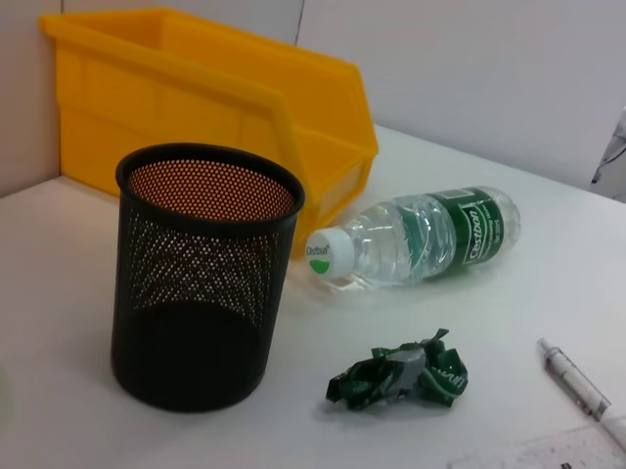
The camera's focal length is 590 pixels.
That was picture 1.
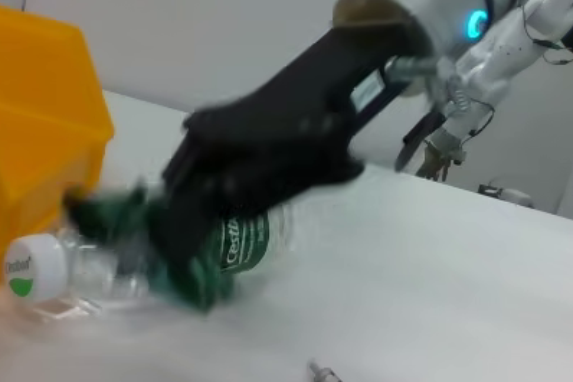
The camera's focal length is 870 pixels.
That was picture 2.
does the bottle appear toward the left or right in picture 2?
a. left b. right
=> a
